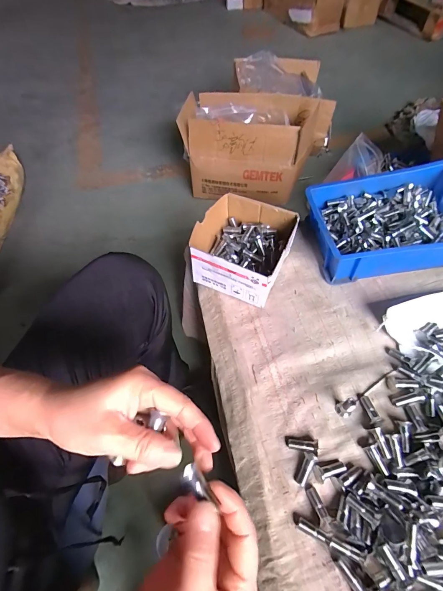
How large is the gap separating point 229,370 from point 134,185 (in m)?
1.034

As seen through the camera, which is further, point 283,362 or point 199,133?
point 199,133

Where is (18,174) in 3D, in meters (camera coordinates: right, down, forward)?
(-0.813, -0.482, 1.239)

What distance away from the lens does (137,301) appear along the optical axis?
1.311 ft

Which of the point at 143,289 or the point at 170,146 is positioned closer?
the point at 143,289

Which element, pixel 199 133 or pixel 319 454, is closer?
pixel 319 454

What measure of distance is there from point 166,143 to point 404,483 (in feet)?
4.653

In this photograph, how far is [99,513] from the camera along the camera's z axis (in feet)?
1.490

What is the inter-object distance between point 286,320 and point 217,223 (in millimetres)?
207

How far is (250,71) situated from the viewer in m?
1.252

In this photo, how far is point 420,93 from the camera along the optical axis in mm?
1524

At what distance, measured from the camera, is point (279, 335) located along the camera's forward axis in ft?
1.540

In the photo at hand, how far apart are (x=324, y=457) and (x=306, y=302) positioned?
22.2cm

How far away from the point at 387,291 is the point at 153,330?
1.249 ft

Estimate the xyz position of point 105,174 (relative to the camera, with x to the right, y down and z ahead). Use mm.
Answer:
(-512, -534, 1366)

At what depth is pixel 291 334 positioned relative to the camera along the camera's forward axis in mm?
470

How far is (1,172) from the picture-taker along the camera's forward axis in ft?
4.120

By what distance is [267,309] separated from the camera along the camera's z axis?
1.627ft

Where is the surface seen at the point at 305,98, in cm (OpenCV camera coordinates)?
(28.9, -67.9, 106.7)

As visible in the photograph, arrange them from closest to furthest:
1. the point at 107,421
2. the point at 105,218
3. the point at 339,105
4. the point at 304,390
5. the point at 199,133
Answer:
the point at 107,421, the point at 304,390, the point at 199,133, the point at 105,218, the point at 339,105

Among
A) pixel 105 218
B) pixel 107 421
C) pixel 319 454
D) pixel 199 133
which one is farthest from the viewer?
pixel 105 218

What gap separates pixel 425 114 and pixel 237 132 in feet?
3.024

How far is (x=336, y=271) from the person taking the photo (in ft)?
1.638
